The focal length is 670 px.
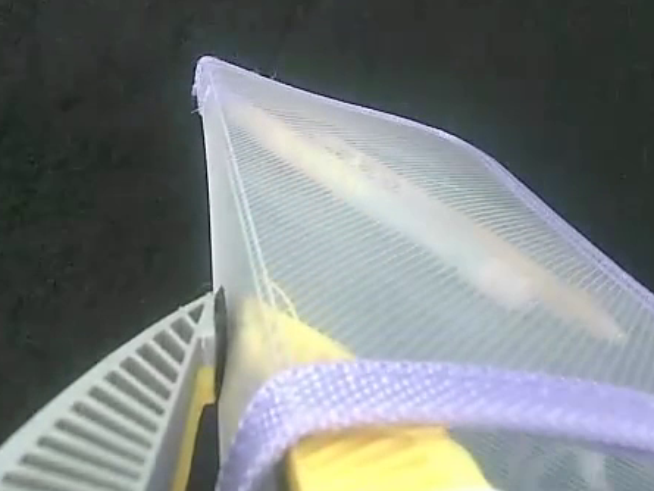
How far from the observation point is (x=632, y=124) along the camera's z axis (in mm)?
314

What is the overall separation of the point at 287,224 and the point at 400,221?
4.4 centimetres

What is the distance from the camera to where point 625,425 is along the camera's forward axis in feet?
0.334

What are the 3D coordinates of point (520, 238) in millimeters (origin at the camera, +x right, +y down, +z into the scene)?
(69, -3, 243)

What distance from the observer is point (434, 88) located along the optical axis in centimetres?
29.8

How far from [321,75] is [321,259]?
4.76 inches

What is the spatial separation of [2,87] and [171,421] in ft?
0.712

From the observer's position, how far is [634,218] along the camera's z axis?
0.310m

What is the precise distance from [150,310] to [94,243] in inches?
1.38

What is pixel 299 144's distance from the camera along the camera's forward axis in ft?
0.785

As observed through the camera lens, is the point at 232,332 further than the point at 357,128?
No

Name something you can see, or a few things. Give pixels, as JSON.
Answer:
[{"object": "purple-trimmed translucent mesh pouch", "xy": [425, 235]}]

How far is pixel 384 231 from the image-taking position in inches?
8.58

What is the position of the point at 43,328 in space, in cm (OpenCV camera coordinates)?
(-11.0, 3.2, 25.7)

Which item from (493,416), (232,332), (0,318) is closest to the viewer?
(493,416)

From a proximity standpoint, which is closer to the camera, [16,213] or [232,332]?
[232,332]

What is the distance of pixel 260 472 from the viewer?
90 mm

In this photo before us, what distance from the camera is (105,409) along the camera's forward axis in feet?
0.312
